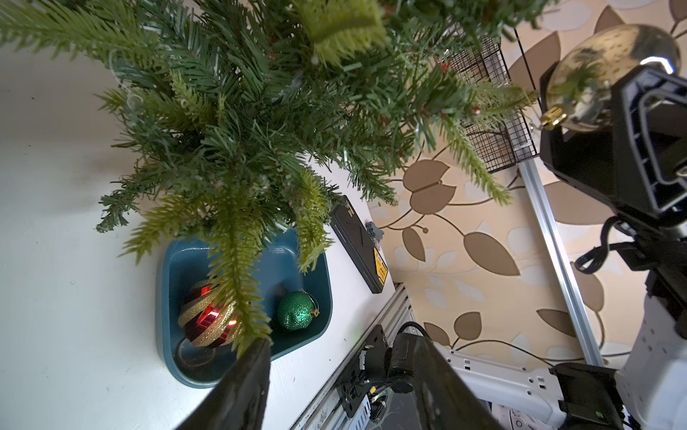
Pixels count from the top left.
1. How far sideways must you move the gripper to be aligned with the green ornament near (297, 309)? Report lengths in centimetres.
It's 7.0 cm to the left.
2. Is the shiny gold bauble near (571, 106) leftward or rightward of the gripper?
Going by the photo, right.
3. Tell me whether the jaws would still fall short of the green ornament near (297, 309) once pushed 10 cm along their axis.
Yes.
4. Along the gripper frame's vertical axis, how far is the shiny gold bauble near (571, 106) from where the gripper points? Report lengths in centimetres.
Go 7.5 cm up.
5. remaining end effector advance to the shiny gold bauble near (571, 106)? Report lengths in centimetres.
That'd be 11.6 cm.
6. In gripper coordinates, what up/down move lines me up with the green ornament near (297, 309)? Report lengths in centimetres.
The gripper should go 20.0 cm down.
